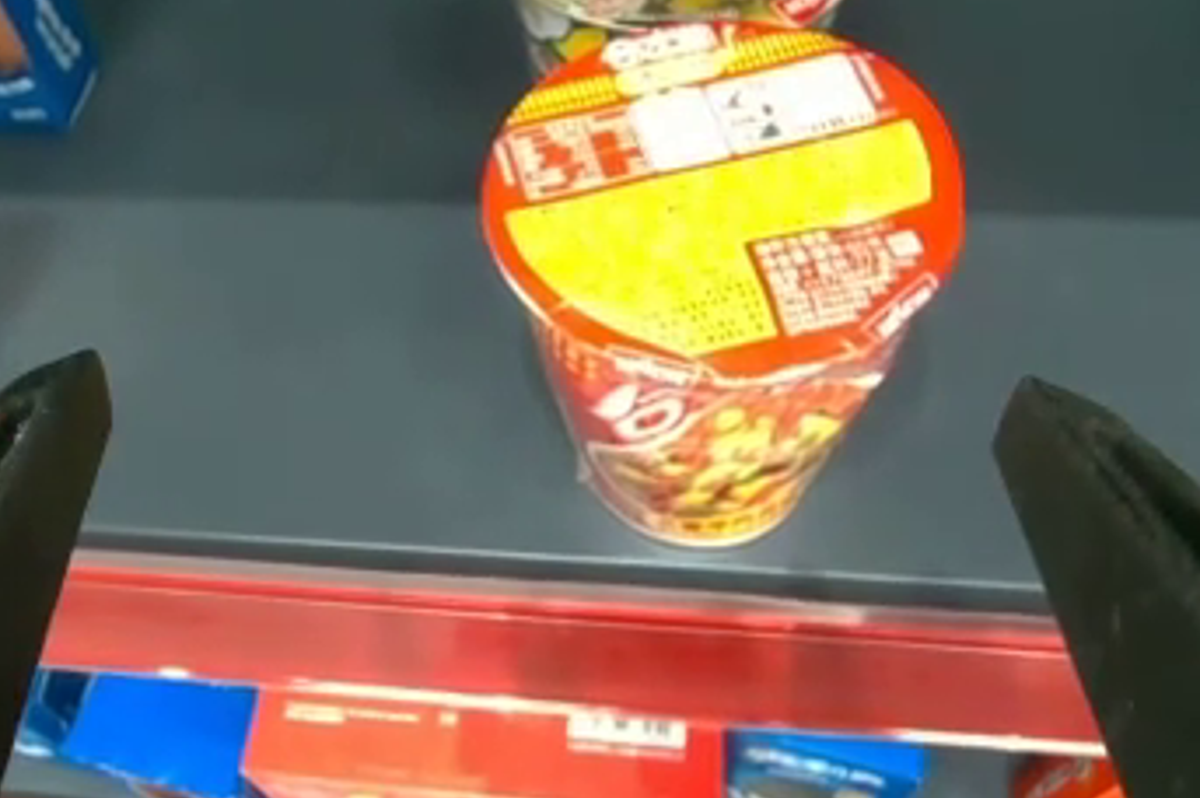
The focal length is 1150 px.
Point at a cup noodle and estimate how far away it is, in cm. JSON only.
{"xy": [722, 173], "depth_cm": 22.8}
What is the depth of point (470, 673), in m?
0.33
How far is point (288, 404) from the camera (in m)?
0.34
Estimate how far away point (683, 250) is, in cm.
21.9
